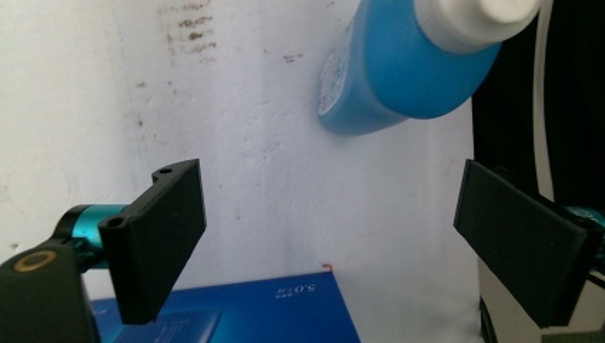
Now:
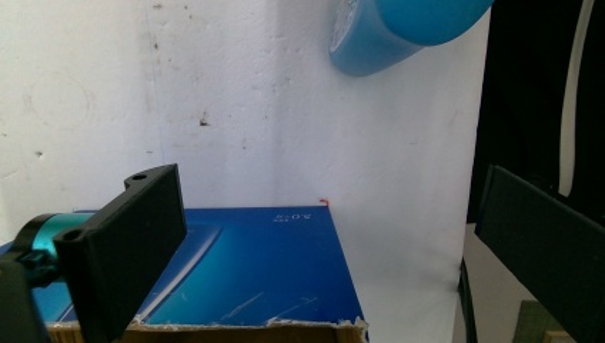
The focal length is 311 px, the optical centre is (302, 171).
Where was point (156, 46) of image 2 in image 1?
[140, 123]
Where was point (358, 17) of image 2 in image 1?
[348, 90]
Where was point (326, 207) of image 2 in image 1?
[329, 273]
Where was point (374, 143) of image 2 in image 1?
[373, 200]
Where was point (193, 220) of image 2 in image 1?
[187, 305]
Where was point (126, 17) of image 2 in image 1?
[109, 98]
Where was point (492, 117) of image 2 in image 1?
[485, 158]
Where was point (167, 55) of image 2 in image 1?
[152, 131]
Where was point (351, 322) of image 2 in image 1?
out of view
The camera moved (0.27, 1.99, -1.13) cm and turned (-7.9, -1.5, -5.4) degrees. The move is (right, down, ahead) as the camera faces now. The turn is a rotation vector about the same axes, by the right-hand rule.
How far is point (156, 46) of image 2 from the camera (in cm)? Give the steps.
In image 1: (140, 123)
Lens distortion: small
Corrected for the turn = (140, 123) rotated by (7.9, 1.5, 5.4) degrees = (152, 64)
Parallax in y = 64 - 46 = 18 px
Pixels from centre = 64 - 171 = -107 px
Depth = (focal length * move down - pixels from centre * move ahead) / parallax = (311 * 1.99 - (-107) * (-1.13)) / 18 = (618.89 - 120.91) / 18 = 497.98 / 18 = 27.7 cm
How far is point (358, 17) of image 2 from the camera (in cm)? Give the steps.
In image 1: (348, 90)
Lens distortion: small
Corrected for the turn = (348, 90) rotated by (7.9, 1.5, 5.4) degrees = (369, 47)
Parallax in y = 47 - 17 = 30 px
Pixels from centre = 47 - 171 = -124 px
Depth = (focal length * move down - pixels from centre * move ahead) / parallax = (311 * 1.99 - (-124) * (-1.13)) / 30 = (618.89 - 140.12) / 30 = 478.77 / 30 = 16.0 cm
